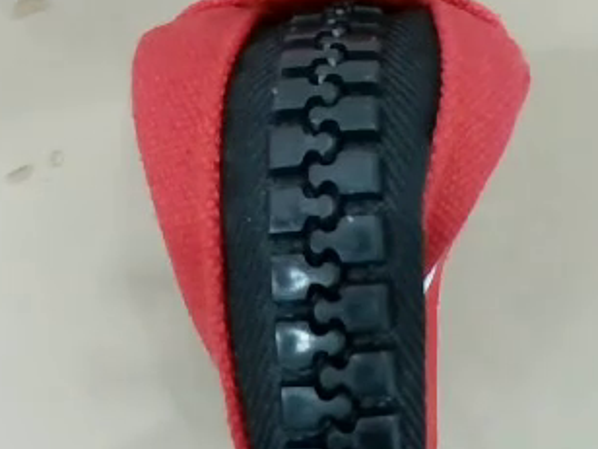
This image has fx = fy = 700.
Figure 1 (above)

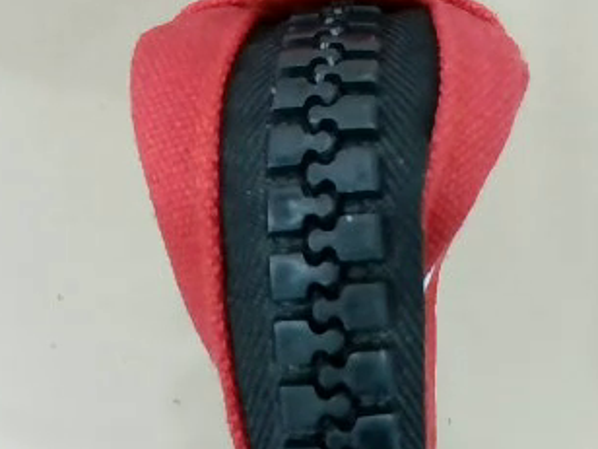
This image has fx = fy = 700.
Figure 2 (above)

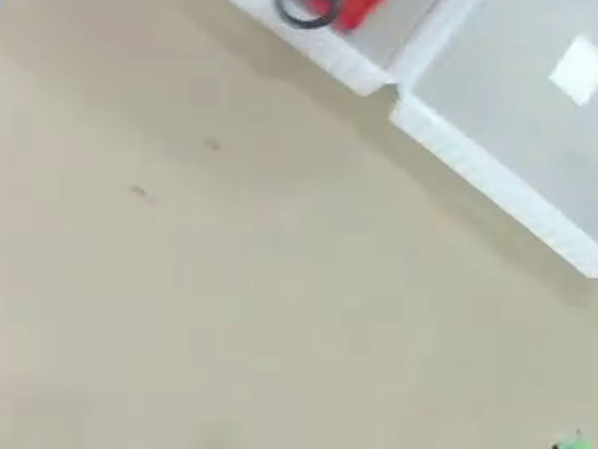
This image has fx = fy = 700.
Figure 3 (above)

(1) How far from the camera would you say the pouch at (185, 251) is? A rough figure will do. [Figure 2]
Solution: Around 95 millimetres.
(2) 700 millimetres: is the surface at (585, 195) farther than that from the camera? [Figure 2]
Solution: No.
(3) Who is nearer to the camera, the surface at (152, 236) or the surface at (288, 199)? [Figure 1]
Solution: The surface at (288, 199).
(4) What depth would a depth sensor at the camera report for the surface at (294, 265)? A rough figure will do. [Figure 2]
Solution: Around 81 millimetres.
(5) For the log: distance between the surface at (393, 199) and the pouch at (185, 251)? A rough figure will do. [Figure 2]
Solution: Around 31 millimetres.
